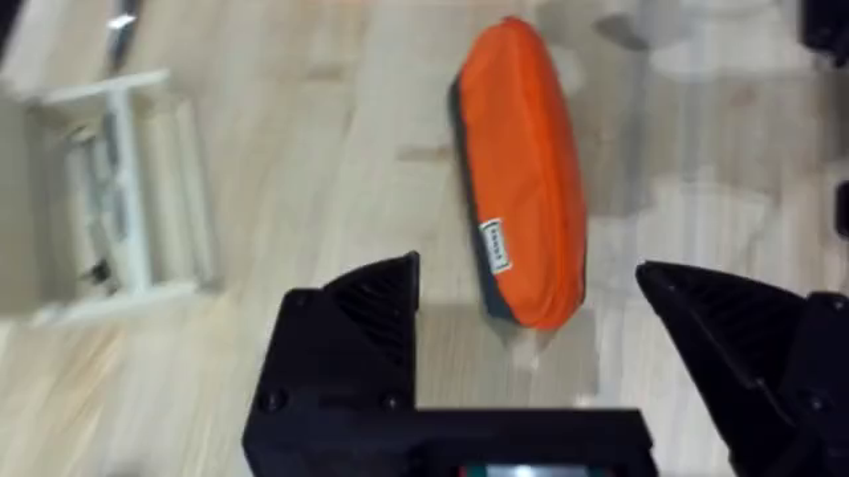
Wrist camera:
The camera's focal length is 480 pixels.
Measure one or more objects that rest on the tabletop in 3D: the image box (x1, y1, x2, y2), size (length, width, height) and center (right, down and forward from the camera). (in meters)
1. orange pencil case: [448, 17, 586, 329], [0.217, 0.067, 0.100], [0.067, -0.045, 0.355] m

